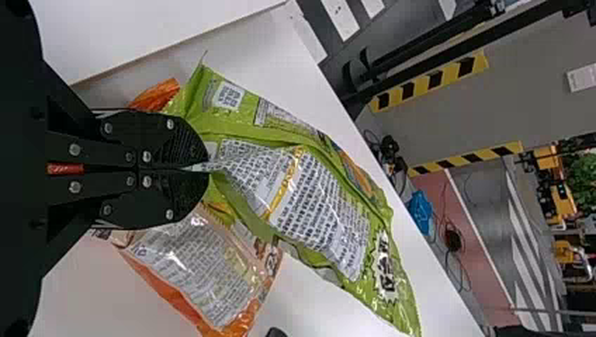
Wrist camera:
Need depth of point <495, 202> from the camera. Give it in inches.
181.8 in.
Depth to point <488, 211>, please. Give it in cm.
421.7 cm.
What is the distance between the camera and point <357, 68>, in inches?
87.9 in.
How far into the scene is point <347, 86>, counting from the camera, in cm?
214.3 cm.
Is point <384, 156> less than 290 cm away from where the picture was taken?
Yes.
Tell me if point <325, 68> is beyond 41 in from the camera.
Yes.
